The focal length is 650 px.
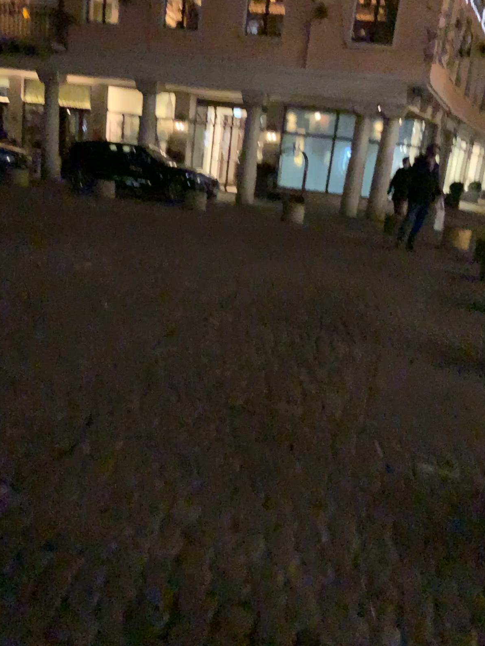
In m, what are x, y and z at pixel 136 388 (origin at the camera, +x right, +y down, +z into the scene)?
(-0.51, 0.32, 3.12)

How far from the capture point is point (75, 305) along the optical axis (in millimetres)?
4340

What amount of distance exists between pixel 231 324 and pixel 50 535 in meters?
2.75

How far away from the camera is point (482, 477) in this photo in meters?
2.70

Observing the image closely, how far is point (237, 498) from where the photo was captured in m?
2.25

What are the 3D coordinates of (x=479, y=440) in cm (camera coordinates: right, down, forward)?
(113, 56, 311)

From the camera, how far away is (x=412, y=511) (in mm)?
2324

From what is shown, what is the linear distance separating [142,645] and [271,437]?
4.42 feet

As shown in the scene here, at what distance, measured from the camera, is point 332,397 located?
340 centimetres

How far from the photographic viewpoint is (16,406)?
8.92 feet

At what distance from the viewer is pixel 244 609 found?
1700mm

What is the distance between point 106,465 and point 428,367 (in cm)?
252

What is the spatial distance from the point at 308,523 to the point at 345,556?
0.64 ft

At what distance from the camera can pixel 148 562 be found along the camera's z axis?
5.99 feet

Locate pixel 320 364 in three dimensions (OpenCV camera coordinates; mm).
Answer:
(475, 250, 3955)

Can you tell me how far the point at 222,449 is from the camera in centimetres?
261

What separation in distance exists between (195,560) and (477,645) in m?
0.78
